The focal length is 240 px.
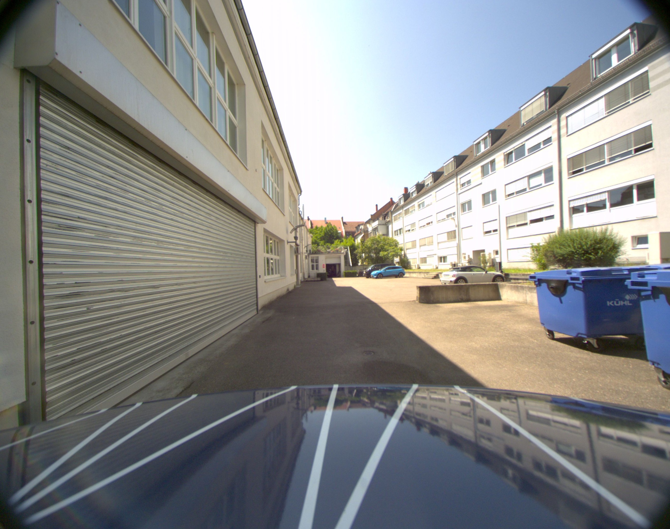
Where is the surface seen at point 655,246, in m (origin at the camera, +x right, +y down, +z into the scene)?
(11.90, -0.79, 8.76)

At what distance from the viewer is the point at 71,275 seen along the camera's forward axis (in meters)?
2.28

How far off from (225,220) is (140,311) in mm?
3226

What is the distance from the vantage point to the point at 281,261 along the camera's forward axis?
45.7ft

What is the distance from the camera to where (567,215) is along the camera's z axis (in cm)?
1722

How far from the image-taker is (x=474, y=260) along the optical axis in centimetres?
2685

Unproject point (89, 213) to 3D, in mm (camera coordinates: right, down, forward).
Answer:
(-2602, -568, 2478)

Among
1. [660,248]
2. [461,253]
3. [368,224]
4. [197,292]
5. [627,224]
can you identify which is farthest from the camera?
[368,224]

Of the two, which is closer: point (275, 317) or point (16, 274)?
point (16, 274)

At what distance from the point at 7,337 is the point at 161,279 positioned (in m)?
1.79

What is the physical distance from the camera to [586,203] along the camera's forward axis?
1613cm

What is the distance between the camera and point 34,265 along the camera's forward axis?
2.00m

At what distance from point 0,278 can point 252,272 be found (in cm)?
609

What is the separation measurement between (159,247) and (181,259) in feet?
1.85

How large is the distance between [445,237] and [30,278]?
35.0 meters

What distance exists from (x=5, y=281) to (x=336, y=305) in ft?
27.7

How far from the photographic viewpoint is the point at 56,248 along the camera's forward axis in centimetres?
217

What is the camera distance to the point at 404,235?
147 ft

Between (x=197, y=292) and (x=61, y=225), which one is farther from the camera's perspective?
(x=197, y=292)

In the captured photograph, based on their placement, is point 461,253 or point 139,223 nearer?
point 139,223

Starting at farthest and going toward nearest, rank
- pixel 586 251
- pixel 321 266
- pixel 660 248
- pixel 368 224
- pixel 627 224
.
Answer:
pixel 368 224 > pixel 321 266 > pixel 627 224 > pixel 586 251 > pixel 660 248

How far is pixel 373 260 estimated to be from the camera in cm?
4536

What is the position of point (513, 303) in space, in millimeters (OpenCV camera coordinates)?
(6178, 1268, 8208)
